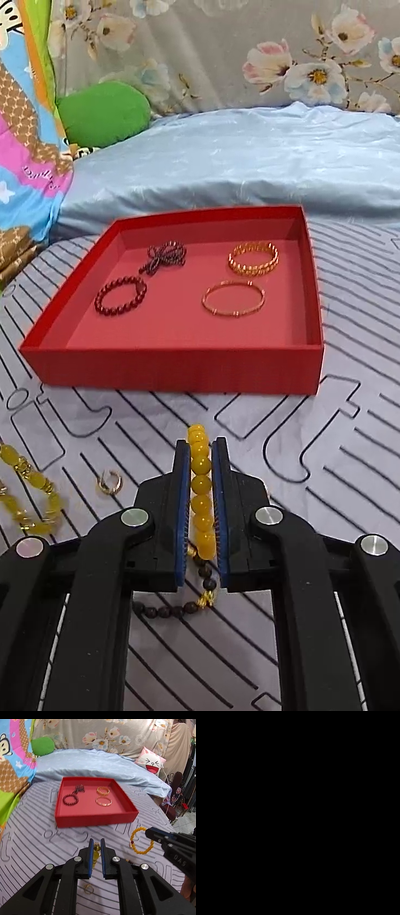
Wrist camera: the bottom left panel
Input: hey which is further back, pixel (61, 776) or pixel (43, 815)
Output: Pixel (61, 776)
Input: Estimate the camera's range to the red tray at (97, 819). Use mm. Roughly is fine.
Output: Around 245 mm
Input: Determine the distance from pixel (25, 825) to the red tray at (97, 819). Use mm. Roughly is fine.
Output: Around 223 mm
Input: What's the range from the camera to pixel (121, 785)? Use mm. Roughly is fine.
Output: Around 494 mm
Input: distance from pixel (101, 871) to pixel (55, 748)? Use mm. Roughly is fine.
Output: Around 1374 mm
